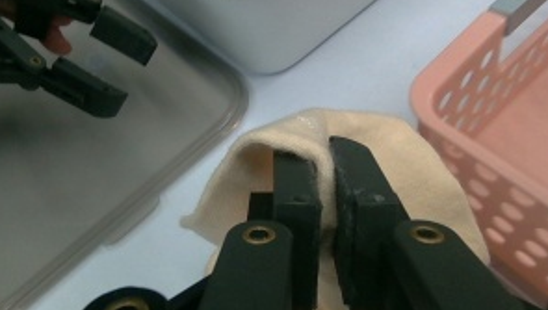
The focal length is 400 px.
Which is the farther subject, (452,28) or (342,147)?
(452,28)

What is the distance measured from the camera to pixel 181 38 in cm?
33.4

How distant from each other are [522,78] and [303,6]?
13.6 centimetres

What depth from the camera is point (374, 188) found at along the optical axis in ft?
0.268

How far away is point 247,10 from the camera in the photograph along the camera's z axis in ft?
0.781

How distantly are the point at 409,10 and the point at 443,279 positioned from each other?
281mm

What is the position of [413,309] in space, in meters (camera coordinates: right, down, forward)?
(0.024, 0.026, 0.068)

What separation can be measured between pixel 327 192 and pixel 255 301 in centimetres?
4.2

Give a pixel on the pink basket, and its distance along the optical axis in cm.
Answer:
[487,95], 20.3 cm

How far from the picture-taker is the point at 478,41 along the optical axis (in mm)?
167

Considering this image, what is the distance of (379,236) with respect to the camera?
0.256 feet

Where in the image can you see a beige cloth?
(411, 158)

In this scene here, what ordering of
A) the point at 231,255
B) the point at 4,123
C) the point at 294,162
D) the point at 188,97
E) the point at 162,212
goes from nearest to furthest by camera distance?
the point at 231,255
the point at 294,162
the point at 162,212
the point at 188,97
the point at 4,123

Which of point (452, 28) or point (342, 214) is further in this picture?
point (452, 28)

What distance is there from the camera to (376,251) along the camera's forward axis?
0.079 m

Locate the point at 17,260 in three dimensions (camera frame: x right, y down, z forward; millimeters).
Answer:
(-161, 67, 257)

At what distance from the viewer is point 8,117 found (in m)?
0.326

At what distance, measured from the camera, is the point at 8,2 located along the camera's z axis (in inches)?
9.66

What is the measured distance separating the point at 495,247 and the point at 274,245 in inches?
6.46
